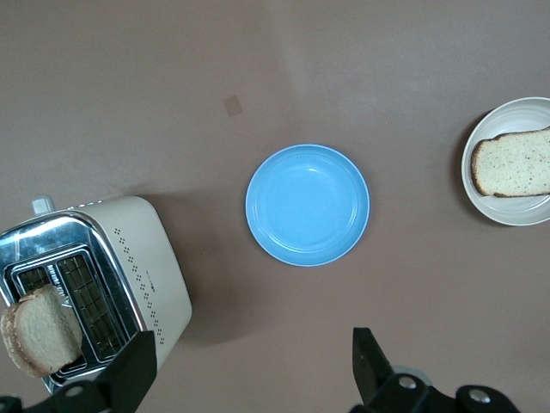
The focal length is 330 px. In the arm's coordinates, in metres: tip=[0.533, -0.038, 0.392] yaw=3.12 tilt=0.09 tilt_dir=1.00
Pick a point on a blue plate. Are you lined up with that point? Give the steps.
Blue plate: at (308, 206)
Where the gripper would land: (283, 208)
Gap right in the picture ≈ 0.041 m
Gap up in the picture ≈ 0.003 m
Picture right, in the arm's axes = (cos(yaw), sin(yaw)) = (cos(3.12), sin(3.12)) = (-1.000, 0.022)
Picture up, in the arm's axes = (-sin(yaw), cos(yaw)) = (-0.022, -1.000)
Move = gap right * picture right + gap up * picture up = 0.041 * (-1.000, 0.022) + 0.003 * (-0.022, -1.000) = (-0.041, -0.002) m
Goal = tip + move = (0.533, -0.038) + (-0.041, -0.002) = (0.492, -0.040) m
Distance to move = sqrt((-0.041)^2 + (-0.002)^2) = 0.041 m
Lined up (within 0.02 m)? 0.041 >= 0.02, so no
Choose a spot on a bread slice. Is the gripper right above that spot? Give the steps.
Bread slice: at (40, 329)
Where the gripper would land: (283, 208)
Gap right in the picture ≈ -0.280 m
Gap up in the picture ≈ -0.109 m
Picture right, in the arm's axes = (cos(yaw), sin(yaw)) = (cos(3.12), sin(3.12)) = (-1.000, 0.022)
Picture up, in the arm's axes = (-sin(yaw), cos(yaw)) = (-0.022, -1.000)
Move = gap right * picture right + gap up * picture up = -0.280 * (-1.000, 0.022) + (-0.109) * (-0.022, -1.000) = (0.282, 0.103) m
Goal = tip + move = (0.533, -0.038) + (0.282, 0.103) = (0.815, 0.065) m
Distance to move = sqrt(0.282^2 + 0.103^2) = 0.300 m
Lined up (within 0.02 m)? 0.300 >= 0.02, so no
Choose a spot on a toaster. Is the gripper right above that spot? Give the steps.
Toaster: at (104, 251)
Where the gripper would land: (283, 208)
Gap right in the picture ≈ -0.207 m
Gap up in the picture ≈ -0.021 m
Picture right, in the arm's axes = (cos(yaw), sin(yaw)) = (cos(3.12), sin(3.12)) = (-1.000, 0.022)
Picture up, in the arm's axes = (-sin(yaw), cos(yaw)) = (-0.022, -1.000)
Move = gap right * picture right + gap up * picture up = -0.207 * (-1.000, 0.022) + (-0.021) * (-0.022, -1.000) = (0.207, 0.016) m
Goal = tip + move = (0.533, -0.038) + (0.207, 0.016) = (0.740, -0.022) m
Distance to move = sqrt(0.207^2 + 0.016^2) = 0.208 m
Lined up (within 0.02 m)? 0.208 >= 0.02, so no
